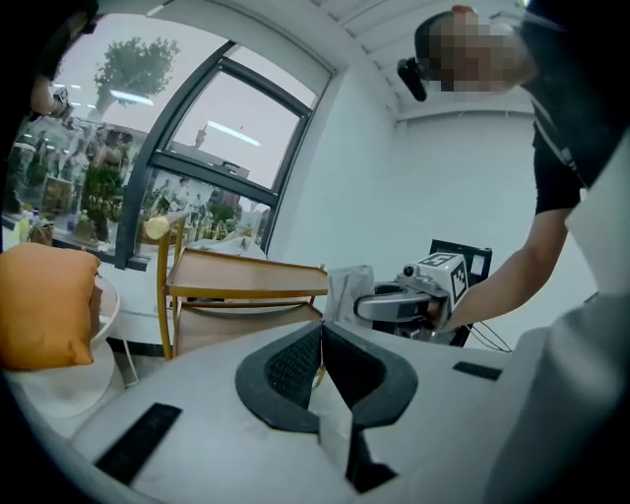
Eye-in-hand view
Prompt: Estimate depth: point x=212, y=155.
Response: Point x=212, y=155 sits 0.71 metres from the camera.

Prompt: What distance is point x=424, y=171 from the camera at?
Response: From the lens, point x=424, y=171 is about 1.20 metres away.

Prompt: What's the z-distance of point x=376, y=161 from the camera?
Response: Seen from the camera, point x=376, y=161 lies at a depth of 1.26 metres.

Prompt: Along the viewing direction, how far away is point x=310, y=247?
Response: Along the camera's viewing axis, point x=310, y=247 is 0.96 metres out.

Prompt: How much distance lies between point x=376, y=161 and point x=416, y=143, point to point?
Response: A string stretched from point x=376, y=161 to point x=416, y=143 would measure 0.66 metres.

